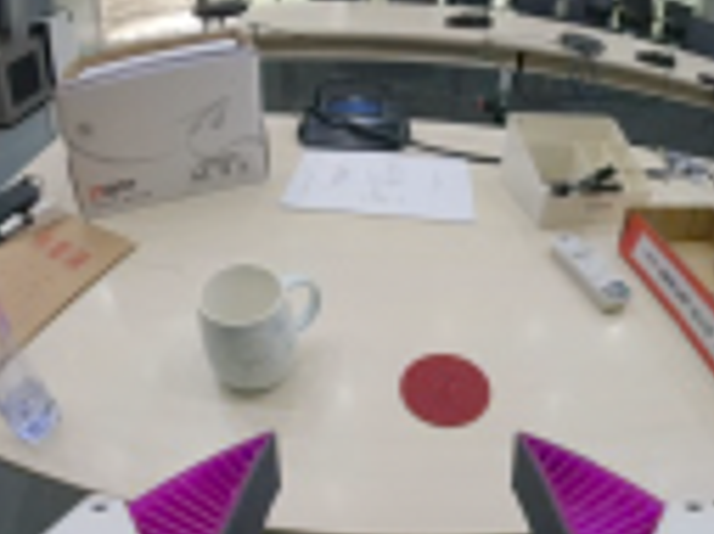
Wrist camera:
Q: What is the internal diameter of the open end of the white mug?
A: 7.6 cm
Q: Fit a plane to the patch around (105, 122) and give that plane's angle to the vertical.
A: 0°
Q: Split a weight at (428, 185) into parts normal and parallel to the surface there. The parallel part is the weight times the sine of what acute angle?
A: 1°
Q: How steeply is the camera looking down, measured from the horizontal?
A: 39°
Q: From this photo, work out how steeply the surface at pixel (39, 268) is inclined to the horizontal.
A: 0°
